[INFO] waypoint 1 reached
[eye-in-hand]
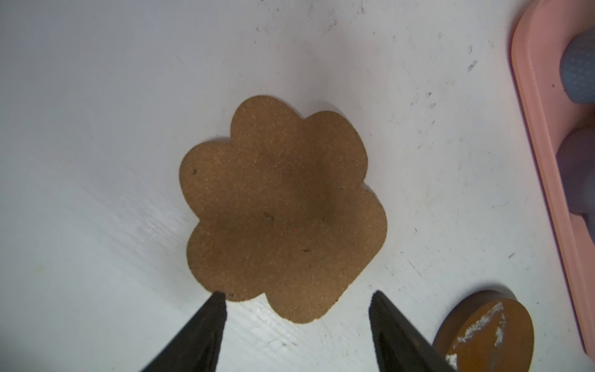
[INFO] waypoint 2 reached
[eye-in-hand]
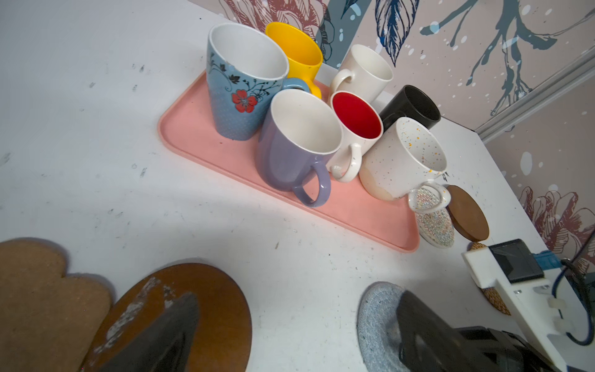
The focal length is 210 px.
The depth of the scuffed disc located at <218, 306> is 0.180 meters.
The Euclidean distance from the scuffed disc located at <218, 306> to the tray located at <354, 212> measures 0.204 meters.
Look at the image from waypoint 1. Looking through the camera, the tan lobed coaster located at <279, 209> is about 0.119 meters away.
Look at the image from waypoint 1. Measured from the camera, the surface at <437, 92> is 0.150 meters away.
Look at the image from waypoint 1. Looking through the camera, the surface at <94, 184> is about 0.100 meters away.
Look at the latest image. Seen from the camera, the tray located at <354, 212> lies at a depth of 0.304 meters.
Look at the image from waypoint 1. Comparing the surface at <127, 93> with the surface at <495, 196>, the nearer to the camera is the surface at <127, 93>.
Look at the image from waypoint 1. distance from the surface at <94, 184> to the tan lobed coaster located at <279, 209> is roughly 0.091 meters
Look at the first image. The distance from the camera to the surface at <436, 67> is 0.148 meters.
